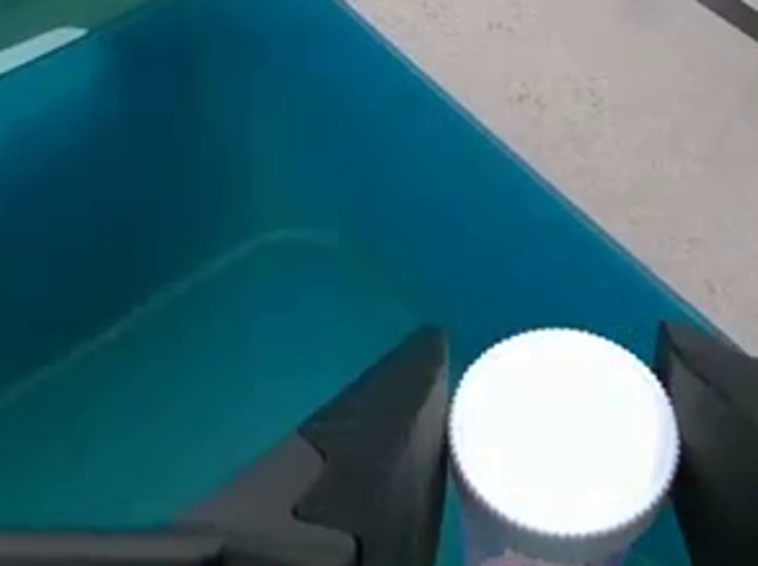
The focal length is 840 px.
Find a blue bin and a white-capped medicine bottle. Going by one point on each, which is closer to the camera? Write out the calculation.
Blue bin: pixel (128, 262), depth ≈ 17.2 cm
White-capped medicine bottle: pixel (560, 482), depth ≈ 8.9 cm
Depths: 8.9 < 17.2
Closer to the camera: white-capped medicine bottle
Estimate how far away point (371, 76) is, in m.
0.14
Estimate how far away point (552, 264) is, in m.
0.13
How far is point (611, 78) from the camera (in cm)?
142.3
